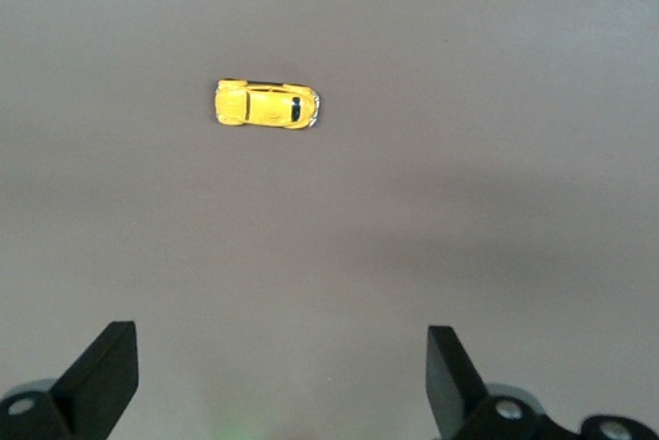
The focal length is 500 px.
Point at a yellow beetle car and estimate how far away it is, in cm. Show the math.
Pixel: (280, 105)
Edges: (214, 101), (318, 107)
Size in the image = √((318 − 214)² + (107 − 101)²) = 104 px
Actual size ≈ 10.8 cm
Depth = focal length × actual size / size in the image = 500 × 10.8 / 104 = 51.9 cm
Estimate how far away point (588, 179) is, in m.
0.56
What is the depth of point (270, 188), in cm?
56.4
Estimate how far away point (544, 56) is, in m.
0.53
